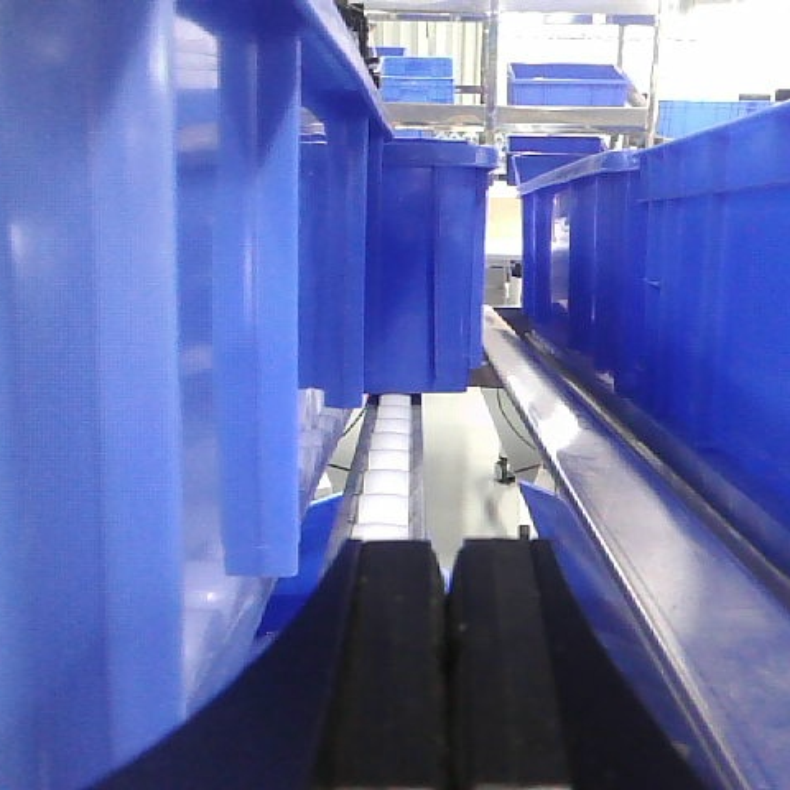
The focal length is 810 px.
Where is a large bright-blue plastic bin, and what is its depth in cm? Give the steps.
Location: (428, 201)
Opposite edges: (417, 391), (436, 141)
Size in pixels = √((436 - 417)² + (391 - 141)²) = 251 px
Actual size ≈ 17.9 cm
Depth = focal length × actual size / size in pixels = 810 × 17.9 / 251 = 57.8 cm
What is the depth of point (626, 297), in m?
0.548
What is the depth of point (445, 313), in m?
0.588
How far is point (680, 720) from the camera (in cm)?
23.0
